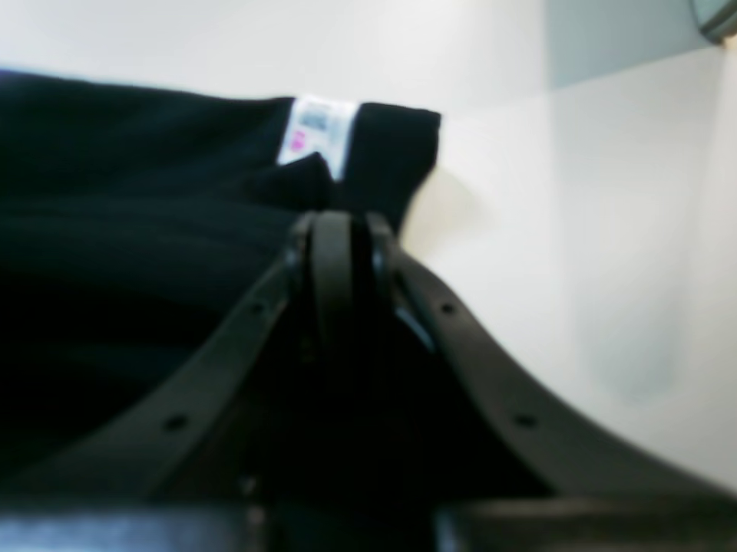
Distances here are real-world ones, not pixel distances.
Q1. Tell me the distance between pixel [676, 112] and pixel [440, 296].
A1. 11.8 inches.

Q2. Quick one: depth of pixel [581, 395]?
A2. 8.3 inches.

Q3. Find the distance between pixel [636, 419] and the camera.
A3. 8.4 inches.

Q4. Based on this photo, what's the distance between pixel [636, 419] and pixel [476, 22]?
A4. 10.0 inches.

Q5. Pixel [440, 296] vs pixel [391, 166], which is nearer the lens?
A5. Pixel [440, 296].

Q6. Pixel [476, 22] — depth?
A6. 10.9 inches.

